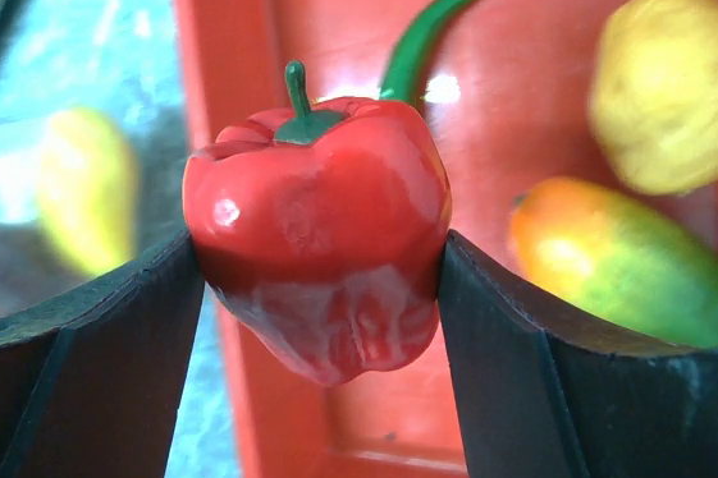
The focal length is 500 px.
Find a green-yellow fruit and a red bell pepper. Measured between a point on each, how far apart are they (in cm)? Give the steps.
Green-yellow fruit: at (87, 188), depth ≈ 31.4 cm
Red bell pepper: at (318, 207), depth ≈ 11.9 cm
Difference across the image ≈ 15.2 cm
Depth difference = 31.4 − 11.9 = 19.5 cm
Straight-line distance = √(difference across the image² + depth difference²) = √(15.2² + 19.5²) = 24.7 cm
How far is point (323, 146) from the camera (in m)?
0.122
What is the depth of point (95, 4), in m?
0.428
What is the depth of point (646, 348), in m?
0.065
